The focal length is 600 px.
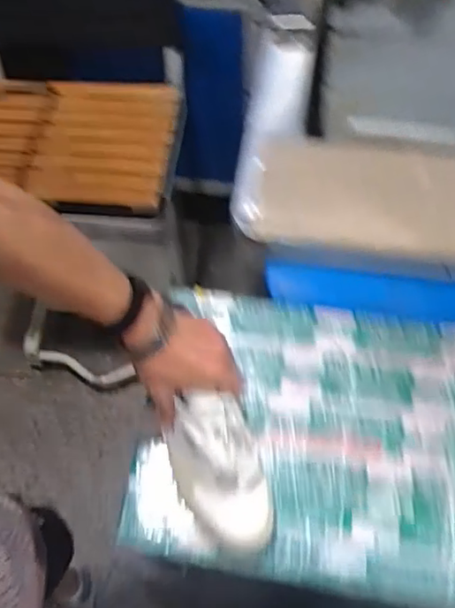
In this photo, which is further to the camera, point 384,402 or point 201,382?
point 384,402

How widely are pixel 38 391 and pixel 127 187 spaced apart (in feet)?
2.343

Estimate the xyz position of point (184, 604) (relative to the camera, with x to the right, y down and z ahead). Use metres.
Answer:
(-0.090, 0.620, 1.257)

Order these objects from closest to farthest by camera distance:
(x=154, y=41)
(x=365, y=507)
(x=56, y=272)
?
(x=56, y=272), (x=365, y=507), (x=154, y=41)

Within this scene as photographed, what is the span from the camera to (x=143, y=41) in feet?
3.561

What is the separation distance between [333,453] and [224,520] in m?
0.162

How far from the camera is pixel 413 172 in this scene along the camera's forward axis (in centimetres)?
80.4

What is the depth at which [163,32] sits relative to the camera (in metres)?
1.076

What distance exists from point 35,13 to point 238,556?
3.067ft

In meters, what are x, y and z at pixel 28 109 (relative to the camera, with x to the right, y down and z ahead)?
(-0.358, -0.351, 1.057)

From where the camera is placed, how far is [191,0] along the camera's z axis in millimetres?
1012

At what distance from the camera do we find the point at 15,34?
105.3 cm

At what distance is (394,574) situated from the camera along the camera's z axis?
25.76 inches

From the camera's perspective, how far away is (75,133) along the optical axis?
1.018 metres

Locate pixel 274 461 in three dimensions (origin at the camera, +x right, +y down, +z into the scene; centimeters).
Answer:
(5.4, 18.2, 70.6)

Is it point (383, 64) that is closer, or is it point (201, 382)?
point (201, 382)

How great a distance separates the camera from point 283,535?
667 mm

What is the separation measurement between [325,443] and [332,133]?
411 mm

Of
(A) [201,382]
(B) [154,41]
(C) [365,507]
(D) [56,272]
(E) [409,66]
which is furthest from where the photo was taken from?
(B) [154,41]

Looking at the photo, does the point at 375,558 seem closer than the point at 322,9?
Yes

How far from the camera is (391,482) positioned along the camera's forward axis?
0.700 m

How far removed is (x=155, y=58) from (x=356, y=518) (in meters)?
0.838

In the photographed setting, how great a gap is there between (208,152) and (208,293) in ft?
2.198
